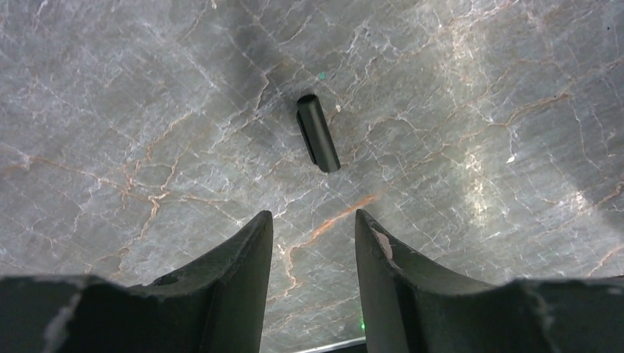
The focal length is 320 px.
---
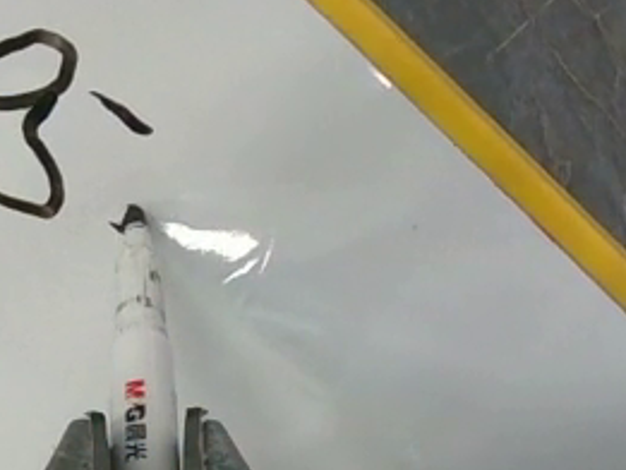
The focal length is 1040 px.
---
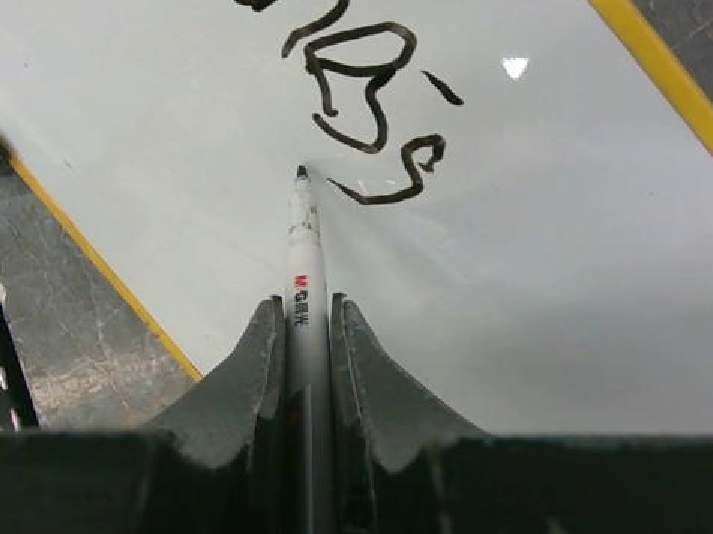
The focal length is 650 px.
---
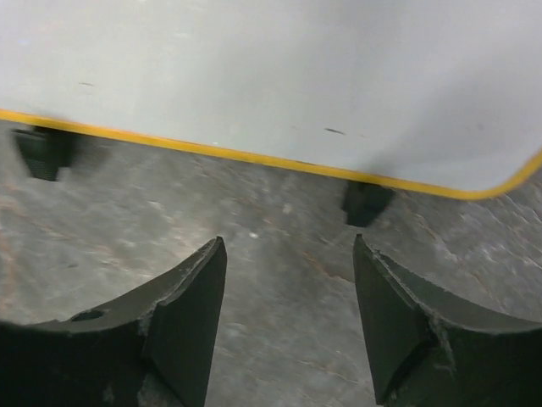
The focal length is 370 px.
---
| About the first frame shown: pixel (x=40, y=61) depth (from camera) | 14.1 cm |
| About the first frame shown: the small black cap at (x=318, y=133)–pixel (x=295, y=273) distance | 12.8 cm |
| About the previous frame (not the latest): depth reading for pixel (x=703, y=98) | 13.7 cm |
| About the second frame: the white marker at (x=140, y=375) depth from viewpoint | 15.1 cm |
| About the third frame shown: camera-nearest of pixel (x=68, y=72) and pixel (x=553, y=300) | pixel (x=553, y=300) |
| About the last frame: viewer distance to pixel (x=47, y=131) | 17.4 cm |
